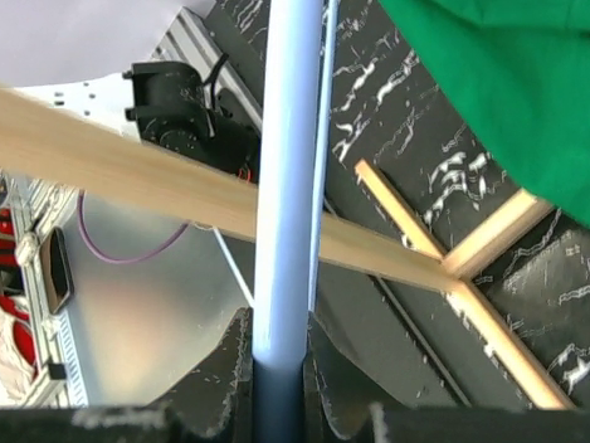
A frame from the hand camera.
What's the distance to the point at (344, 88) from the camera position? 20.0 inches
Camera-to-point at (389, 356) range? 15.8 inches
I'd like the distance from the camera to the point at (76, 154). 5.6 inches
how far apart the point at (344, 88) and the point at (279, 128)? 16.8 inches
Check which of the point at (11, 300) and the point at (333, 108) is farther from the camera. the point at (11, 300)
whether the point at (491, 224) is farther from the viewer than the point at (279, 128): yes
